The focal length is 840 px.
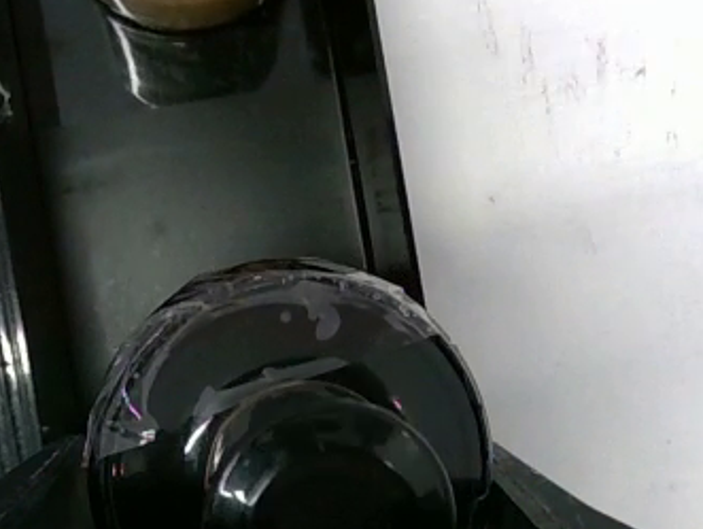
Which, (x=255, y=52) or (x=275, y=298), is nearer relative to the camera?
(x=275, y=298)

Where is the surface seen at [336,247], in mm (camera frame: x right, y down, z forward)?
(-4, -4, 231)

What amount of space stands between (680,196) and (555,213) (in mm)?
38

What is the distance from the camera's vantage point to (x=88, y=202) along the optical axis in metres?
0.222

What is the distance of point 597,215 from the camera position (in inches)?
9.75

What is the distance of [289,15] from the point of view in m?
0.234

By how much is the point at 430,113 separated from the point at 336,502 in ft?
0.528

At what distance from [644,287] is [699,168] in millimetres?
38

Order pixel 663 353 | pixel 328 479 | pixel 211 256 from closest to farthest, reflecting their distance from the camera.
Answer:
pixel 328 479
pixel 211 256
pixel 663 353

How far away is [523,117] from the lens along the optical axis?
247 millimetres

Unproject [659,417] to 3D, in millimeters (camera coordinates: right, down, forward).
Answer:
(88, 44, 246)

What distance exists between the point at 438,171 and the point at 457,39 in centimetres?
3.8

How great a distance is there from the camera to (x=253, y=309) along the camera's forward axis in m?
0.110

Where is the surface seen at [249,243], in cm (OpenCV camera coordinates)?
(-2.8, -0.6, 22.8)

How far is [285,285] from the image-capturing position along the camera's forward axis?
113mm

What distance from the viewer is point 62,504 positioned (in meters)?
0.118

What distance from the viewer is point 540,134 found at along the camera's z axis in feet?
0.810

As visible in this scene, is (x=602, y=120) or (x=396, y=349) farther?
(x=602, y=120)

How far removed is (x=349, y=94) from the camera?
0.747 feet

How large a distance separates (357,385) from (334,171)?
0.130 metres

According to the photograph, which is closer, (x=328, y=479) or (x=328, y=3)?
(x=328, y=479)

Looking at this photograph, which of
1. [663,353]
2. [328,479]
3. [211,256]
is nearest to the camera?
[328,479]

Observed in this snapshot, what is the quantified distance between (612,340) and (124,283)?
0.138 m
